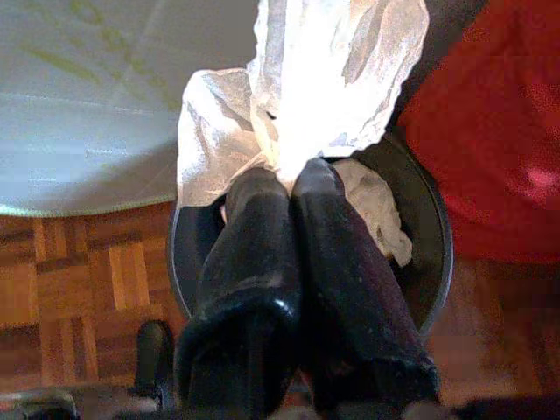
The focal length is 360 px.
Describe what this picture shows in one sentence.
A black two-fingered gripper holds a crumpled white, tissue-like sheet over a dark round bin that stands on a wooden parquet floor, with a pale fabric surface on the left and something red on the right.
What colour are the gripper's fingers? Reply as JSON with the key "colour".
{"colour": "black"}
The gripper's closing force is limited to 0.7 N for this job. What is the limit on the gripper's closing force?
The closing force is limited to 0.7 N.
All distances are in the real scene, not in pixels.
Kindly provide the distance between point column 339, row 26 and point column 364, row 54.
Best guess: 14 mm.
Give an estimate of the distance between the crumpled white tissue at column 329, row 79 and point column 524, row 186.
About 247 mm.
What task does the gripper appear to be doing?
Putting crumpled tissue in a bin
